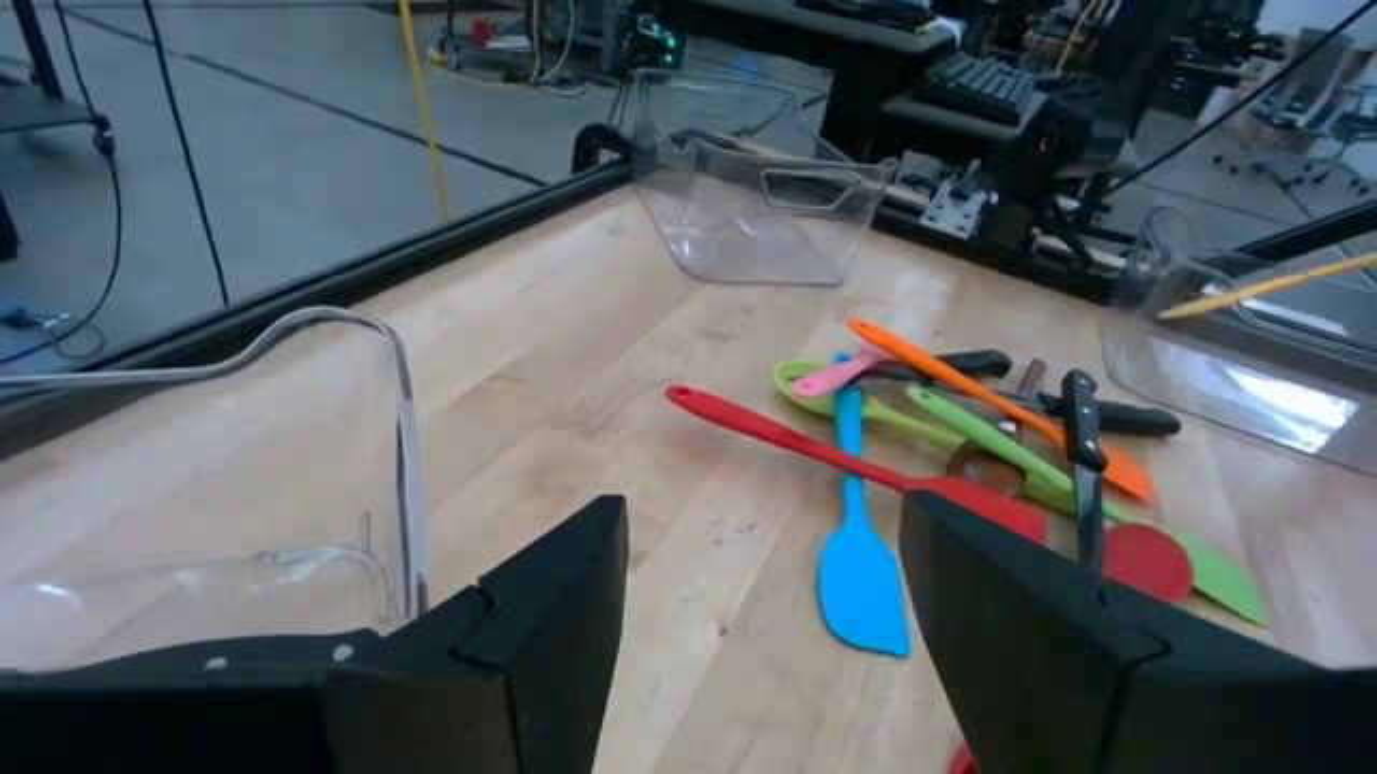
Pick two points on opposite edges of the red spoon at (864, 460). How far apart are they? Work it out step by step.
True size ≈ 20.8 cm
Edges: (668, 389), (1046, 527)
Apparent size = √((1046 - 668)² + (527 - 389)²) = 402 px
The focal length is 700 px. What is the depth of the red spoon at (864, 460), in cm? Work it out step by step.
Depth = focal length × true size / apparent size = 700 × 20.8 / 402 = 36.2 cm
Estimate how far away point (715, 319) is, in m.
0.51
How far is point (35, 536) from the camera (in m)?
0.27
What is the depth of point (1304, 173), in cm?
432.1
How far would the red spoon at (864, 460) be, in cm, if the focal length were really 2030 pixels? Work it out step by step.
Depth = focal length × true size / apparent size = 2030 × 20.8 / 402 = 105.0 cm
